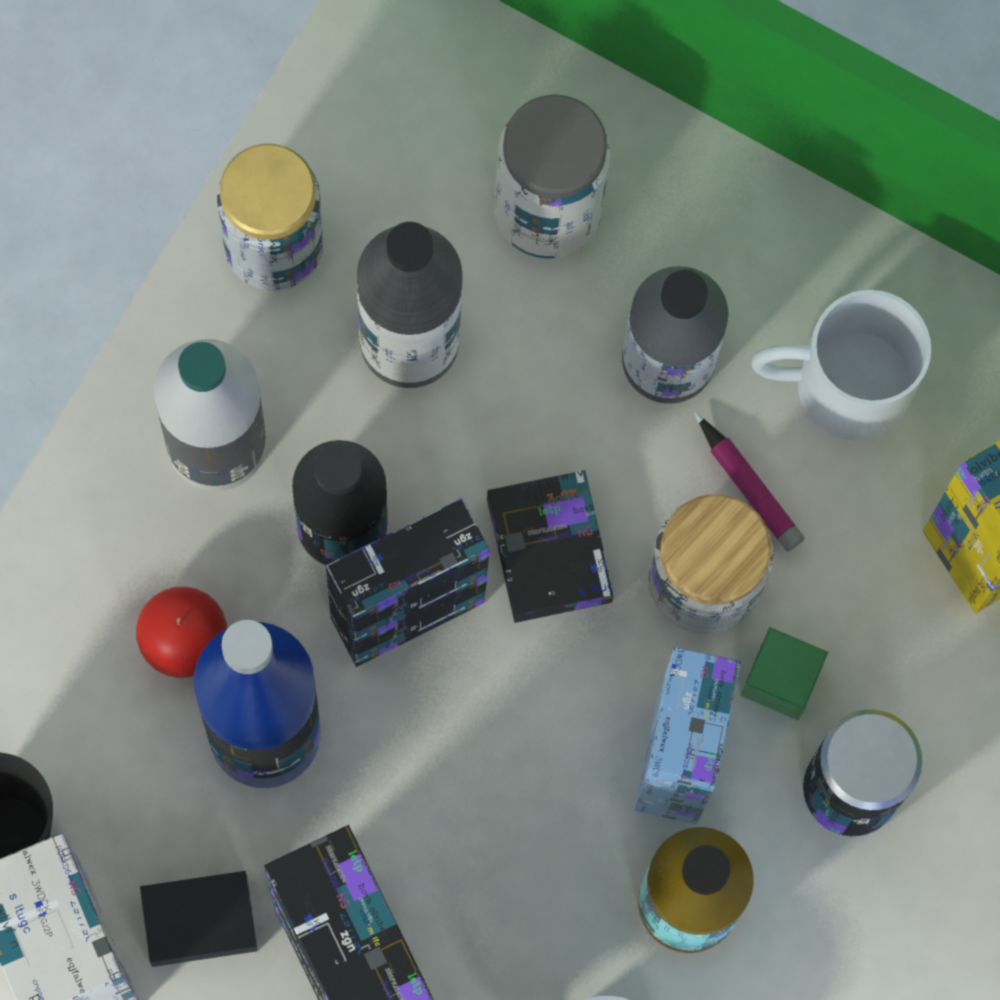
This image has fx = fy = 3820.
Let me know whether the can @ (862,772) is farther from the camera than 6 ft. Reply YES or NO.
YES

Find out if the point at (564,115) is farther than 10 ft from the camera
Reply YES or NO.
NO

Depth estimate for the mug @ (856,364), please.
~8.7 ft

For this image, determine the depth of the bottle @ (258,703).
~7.8 ft

